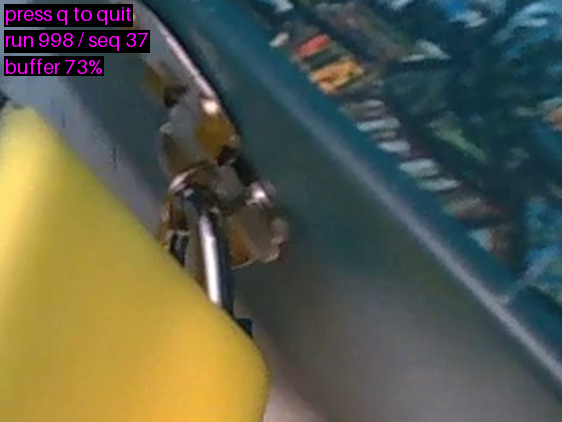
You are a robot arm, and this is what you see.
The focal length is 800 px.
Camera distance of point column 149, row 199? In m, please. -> 0.16 metres.
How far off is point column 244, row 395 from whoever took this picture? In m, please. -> 0.08 metres.
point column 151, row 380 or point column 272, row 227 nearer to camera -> Point column 151, row 380.
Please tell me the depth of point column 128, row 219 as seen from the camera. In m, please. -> 0.06 metres.
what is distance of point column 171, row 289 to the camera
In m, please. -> 0.07 metres.
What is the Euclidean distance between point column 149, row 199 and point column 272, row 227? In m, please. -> 0.08 metres.
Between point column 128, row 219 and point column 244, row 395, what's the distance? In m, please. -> 0.02 metres.
